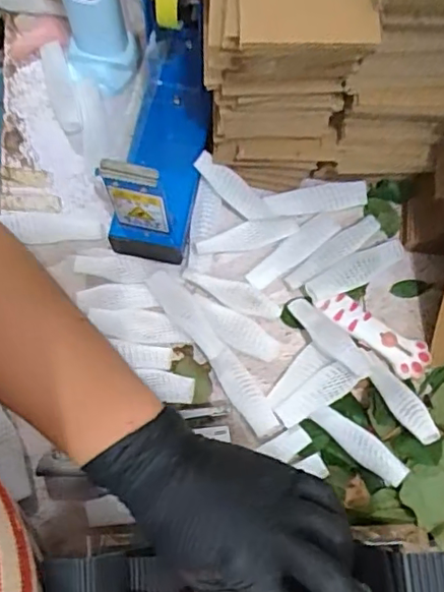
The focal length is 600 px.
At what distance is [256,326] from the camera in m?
0.50

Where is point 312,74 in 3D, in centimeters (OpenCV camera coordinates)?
(6.2, -14.5, 43.2)

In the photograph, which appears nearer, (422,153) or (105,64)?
(422,153)

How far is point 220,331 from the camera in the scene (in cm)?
50.7

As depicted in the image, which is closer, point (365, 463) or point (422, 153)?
point (365, 463)

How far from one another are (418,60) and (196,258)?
0.23 m

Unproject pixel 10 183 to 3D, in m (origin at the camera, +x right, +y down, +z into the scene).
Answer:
(-0.189, -0.096, 0.571)

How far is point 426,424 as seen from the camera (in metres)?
0.45

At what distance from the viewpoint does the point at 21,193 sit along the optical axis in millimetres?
571

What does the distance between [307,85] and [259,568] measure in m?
0.32

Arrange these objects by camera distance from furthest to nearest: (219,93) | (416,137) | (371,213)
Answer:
(371,213) > (416,137) > (219,93)

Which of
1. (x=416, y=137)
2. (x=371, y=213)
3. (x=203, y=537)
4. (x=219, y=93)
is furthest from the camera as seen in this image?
(x=371, y=213)

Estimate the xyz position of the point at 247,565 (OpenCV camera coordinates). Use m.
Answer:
(0.013, 0.130, 0.276)

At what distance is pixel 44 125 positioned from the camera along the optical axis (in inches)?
23.22

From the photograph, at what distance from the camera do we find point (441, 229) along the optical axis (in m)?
0.50

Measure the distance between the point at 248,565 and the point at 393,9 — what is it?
0.32m

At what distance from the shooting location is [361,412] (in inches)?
19.08

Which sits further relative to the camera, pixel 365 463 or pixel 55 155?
pixel 55 155

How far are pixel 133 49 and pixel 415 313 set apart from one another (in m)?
0.36

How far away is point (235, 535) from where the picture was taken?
0.28m

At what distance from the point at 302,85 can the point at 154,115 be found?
6.59 inches

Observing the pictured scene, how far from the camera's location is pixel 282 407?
48.3 centimetres
